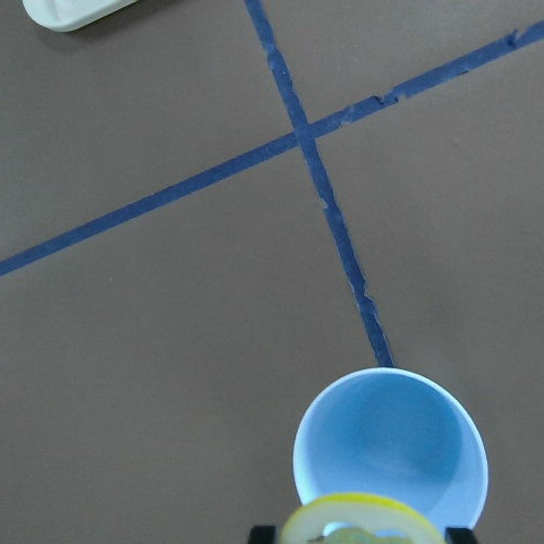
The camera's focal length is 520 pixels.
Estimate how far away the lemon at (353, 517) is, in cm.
14.7
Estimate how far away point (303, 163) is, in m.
0.32
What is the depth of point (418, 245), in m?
0.30
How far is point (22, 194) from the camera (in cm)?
35.7
